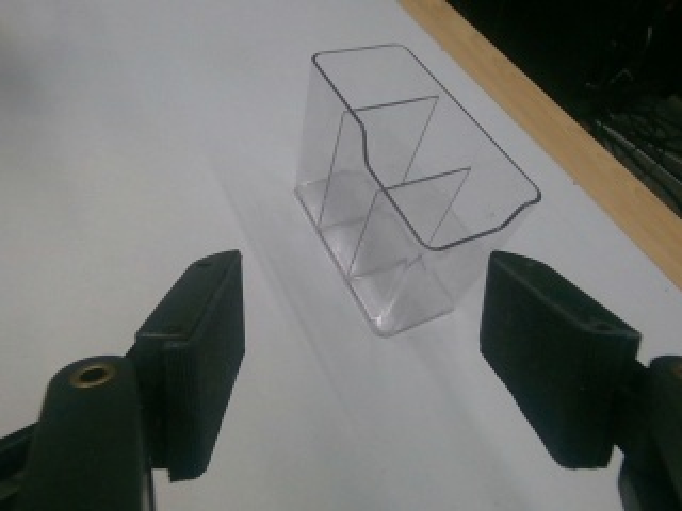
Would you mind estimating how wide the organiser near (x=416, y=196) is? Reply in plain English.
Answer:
Just about 137 mm.
